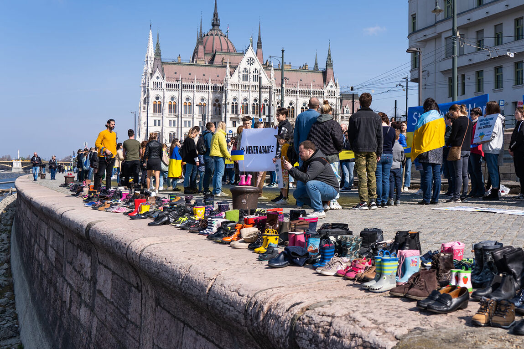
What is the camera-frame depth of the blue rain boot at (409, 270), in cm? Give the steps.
Edges: (410, 256), (401, 284)
Actual span across the view ~ 16.6 cm
Apparent span = sqrt((410 - 401)**2 + (284 - 256)**2) = 29 px
Focal length ~ 520 px
Distance = focal length * actual span / apparent span = 520 * 16.6 / 29 = 297.7 cm
